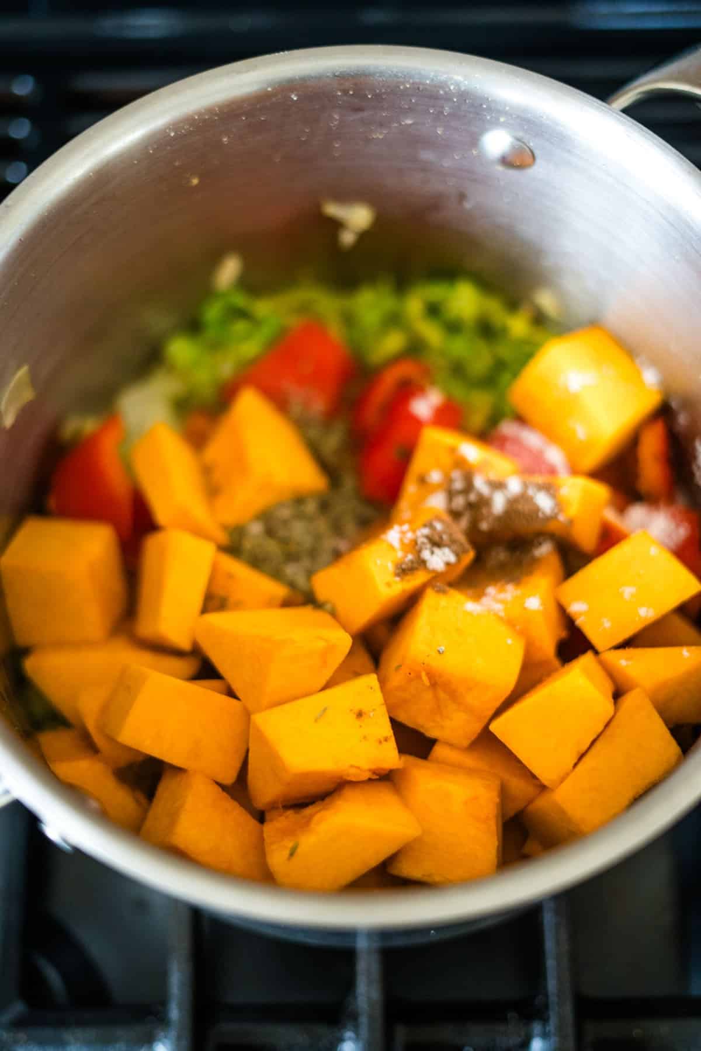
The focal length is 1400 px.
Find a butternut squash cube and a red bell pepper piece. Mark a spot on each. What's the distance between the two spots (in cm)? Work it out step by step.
Butternut squash cube: pixel (97, 668), depth ≈ 33.6 cm
Red bell pepper piece: pixel (301, 370), depth ≈ 39.3 cm
Offset in the image plane ≈ 9.1 cm
Depth offset = 39.3 - 33.6 = 5.7 cm
Straight-line distance = √(offset in the image plane² + depth offset²) = √(9.1² + 5.7²) = 10.7 cm
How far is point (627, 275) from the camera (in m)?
0.356
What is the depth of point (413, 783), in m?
0.310
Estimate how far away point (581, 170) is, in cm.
33.9
